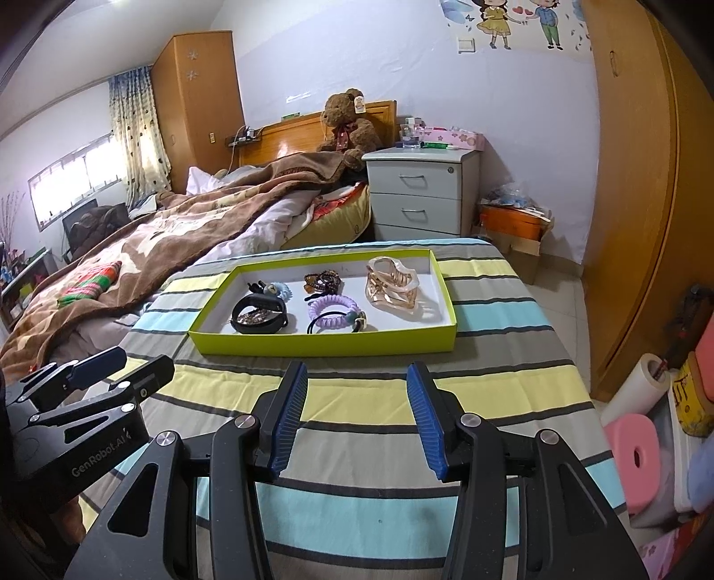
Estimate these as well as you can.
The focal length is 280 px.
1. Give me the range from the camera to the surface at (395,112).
115.1 centimetres.
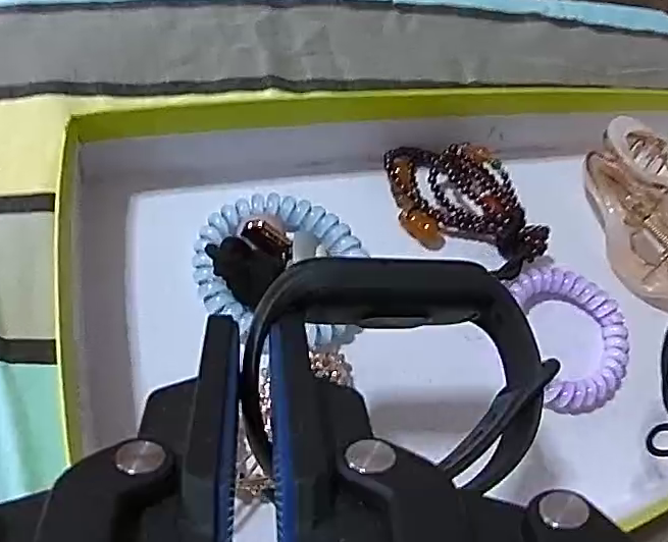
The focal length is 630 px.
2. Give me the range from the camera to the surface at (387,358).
18.9 centimetres.
